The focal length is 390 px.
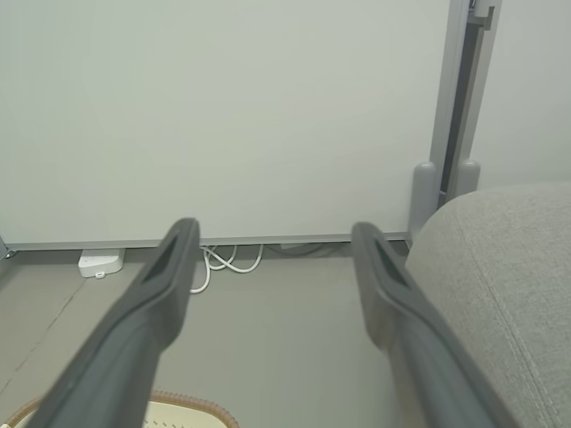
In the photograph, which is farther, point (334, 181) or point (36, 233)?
point (36, 233)

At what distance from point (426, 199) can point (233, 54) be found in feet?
1.491

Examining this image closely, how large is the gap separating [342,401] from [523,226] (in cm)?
39.2

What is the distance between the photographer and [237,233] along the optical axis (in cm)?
83.7

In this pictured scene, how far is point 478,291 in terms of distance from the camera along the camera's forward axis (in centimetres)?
33.2

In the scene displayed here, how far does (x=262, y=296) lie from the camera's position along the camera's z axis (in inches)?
31.47

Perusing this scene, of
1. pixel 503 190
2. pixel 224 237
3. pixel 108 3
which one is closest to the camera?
pixel 503 190

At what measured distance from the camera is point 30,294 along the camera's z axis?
843mm

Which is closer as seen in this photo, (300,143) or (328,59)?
(328,59)

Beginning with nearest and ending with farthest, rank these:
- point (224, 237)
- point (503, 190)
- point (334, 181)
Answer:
1. point (503, 190)
2. point (334, 181)
3. point (224, 237)

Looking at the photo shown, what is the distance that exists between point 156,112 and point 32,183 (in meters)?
0.330

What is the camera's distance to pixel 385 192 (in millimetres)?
768

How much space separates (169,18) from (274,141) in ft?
0.872

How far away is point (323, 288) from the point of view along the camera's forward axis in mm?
809

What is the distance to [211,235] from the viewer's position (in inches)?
33.06

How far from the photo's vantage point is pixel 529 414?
0.240 meters

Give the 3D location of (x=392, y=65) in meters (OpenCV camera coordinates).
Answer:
(0.174, -0.245, 0.636)

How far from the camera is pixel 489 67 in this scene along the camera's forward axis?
631 mm

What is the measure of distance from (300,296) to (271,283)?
0.234 feet

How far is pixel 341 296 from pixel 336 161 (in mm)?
273

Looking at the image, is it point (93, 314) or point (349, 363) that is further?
point (93, 314)

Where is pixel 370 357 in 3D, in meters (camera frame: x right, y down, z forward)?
(0.145, 0.245, 0.664)

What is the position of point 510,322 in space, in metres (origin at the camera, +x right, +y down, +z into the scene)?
(0.168, 0.082, 0.290)
